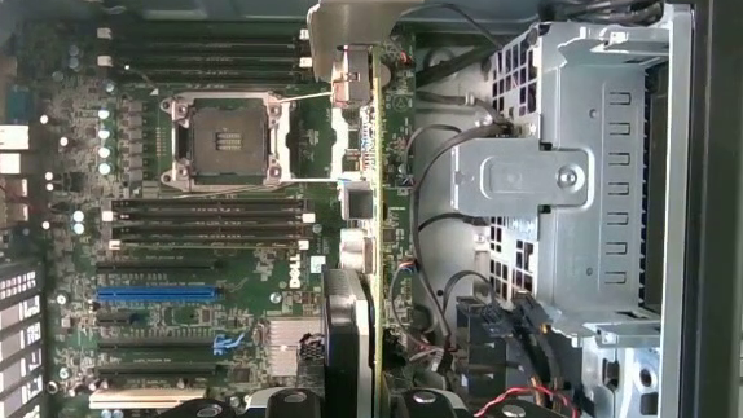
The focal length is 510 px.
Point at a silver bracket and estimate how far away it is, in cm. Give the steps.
Position in the image: (505, 177)
Edge pixels: (452, 177), (588, 177)
Apparent size = 588 - 452 = 136 px
Real size ≈ 8.6 cm
Distance = focal length × real size / apparent size = 510 × 8.6 / 136 = 32.2 cm
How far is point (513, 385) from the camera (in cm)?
32.9
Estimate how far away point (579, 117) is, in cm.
31.7
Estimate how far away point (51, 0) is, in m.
0.338
